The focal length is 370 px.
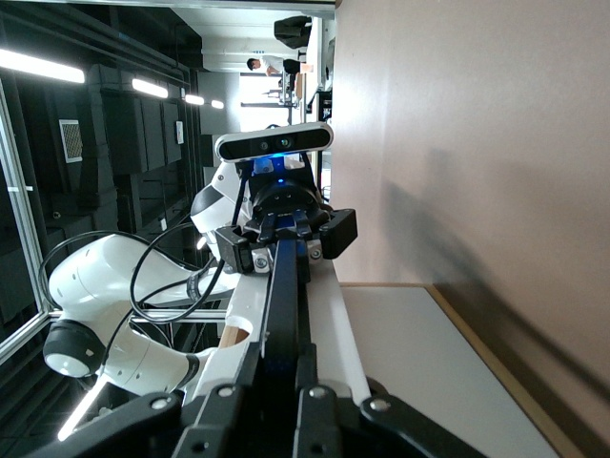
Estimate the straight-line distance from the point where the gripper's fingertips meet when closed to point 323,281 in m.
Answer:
0.091

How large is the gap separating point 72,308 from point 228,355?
51.6 cm

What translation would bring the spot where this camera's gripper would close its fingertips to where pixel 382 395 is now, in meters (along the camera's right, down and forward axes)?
(0.034, -0.009, -0.052)

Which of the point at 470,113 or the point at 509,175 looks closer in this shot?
the point at 509,175

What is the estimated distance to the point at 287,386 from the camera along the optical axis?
0.138m

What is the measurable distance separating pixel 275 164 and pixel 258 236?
8.7cm

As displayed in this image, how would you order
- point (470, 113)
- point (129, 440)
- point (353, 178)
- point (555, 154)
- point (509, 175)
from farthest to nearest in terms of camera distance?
point (353, 178) > point (470, 113) > point (509, 175) > point (555, 154) > point (129, 440)

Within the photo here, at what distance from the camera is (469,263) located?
13.18 inches

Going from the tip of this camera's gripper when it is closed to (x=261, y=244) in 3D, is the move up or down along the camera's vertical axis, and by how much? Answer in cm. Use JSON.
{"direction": "up", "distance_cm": 4.9}

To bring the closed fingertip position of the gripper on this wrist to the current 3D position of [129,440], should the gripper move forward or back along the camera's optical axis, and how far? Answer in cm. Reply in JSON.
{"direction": "back", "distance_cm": 6.7}

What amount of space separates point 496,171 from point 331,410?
25.0 cm

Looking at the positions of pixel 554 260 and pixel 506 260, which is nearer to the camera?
pixel 554 260

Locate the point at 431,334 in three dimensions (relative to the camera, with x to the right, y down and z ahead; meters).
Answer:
(0.111, 0.093, 0.329)

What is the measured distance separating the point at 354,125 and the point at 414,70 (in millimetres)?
429

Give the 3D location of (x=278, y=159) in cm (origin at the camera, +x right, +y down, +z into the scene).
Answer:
(-2.6, -6.5, 34.0)

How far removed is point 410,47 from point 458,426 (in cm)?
45.0

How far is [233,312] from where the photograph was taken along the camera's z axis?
0.767 feet

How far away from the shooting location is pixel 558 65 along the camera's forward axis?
8.66 inches

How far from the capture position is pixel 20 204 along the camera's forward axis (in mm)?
1342

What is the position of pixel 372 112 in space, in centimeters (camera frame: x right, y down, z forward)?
(12.6, -23.0, 71.6)

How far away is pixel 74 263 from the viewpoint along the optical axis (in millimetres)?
564

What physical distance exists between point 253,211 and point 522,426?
25.5 centimetres

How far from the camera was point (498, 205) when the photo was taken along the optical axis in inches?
11.27

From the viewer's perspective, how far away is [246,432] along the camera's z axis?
0.120 m

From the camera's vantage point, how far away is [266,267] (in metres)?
0.278

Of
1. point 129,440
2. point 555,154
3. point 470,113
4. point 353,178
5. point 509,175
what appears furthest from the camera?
point 353,178
